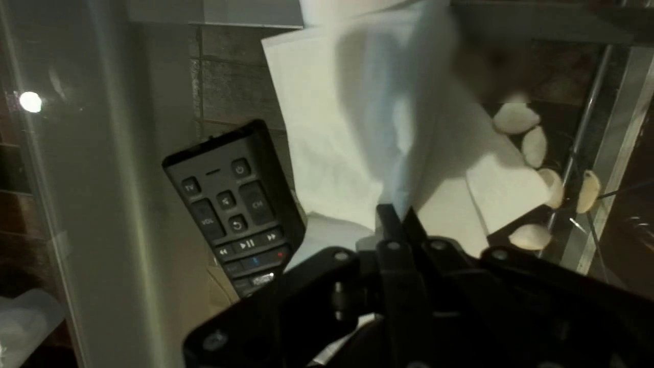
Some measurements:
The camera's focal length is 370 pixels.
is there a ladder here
nope
Point to any pale seeds.
(535, 147)
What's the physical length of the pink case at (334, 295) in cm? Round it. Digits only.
no pink case visible
